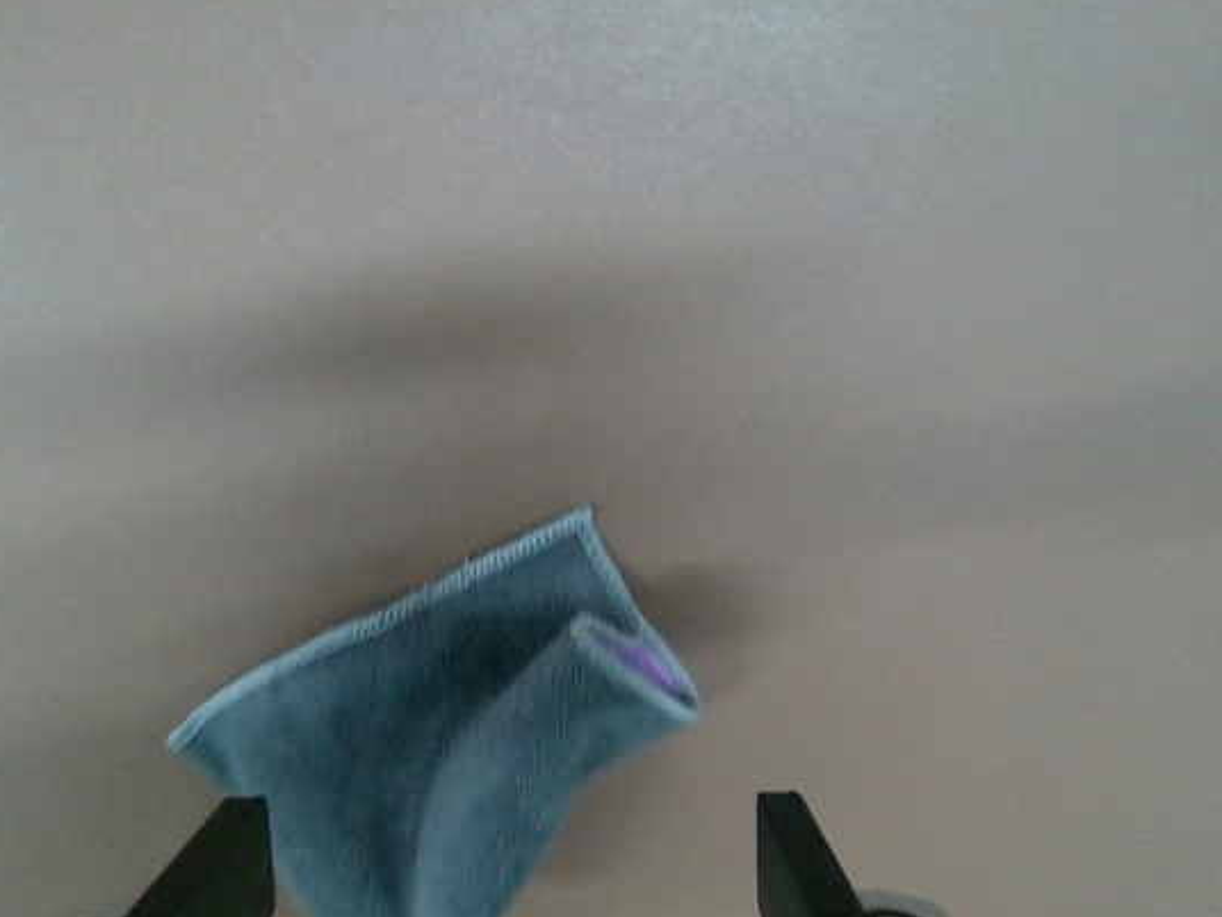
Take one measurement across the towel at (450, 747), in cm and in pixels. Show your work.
Real span: about 15.4 cm
Endpoints: (286, 883), (630, 601)
Span in pixels = sqrt((630 - 286)^2 + (883 - 601)^2) = 445 px
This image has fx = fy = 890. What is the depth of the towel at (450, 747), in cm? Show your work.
Depth = focal length * real span / span in pixels = 890 * 15.4 / 445 = 30.8 cm
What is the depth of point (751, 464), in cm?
28.1
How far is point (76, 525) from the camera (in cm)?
29.3
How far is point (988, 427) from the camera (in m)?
0.275
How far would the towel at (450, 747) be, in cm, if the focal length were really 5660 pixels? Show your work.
Depth = focal length * real span / span in pixels = 5660 * 15.4 / 445 = 195.9 cm
